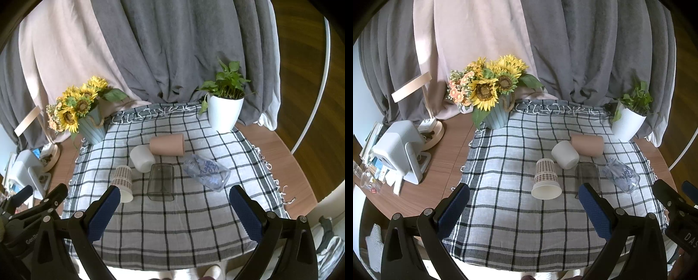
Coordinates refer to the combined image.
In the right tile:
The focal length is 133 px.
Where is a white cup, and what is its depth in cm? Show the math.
Location: (564, 154)
Opposite edges: (556, 162), (574, 148)
Span in pixels = √((574 − 556)² + (162 − 148)²) = 23 px
Physical span ≈ 6.5 cm
Depth = focal length × physical span / span in pixels = 133 × 6.5 / 23 = 37.6 cm
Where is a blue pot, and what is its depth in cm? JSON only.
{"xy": [497, 116], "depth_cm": 46.8}
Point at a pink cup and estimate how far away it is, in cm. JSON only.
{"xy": [587, 145], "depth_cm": 37.8}
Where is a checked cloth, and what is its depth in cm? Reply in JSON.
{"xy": [503, 215], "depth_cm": 29.5}
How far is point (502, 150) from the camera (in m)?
0.441
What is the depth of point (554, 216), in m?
0.290
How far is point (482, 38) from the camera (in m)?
0.365
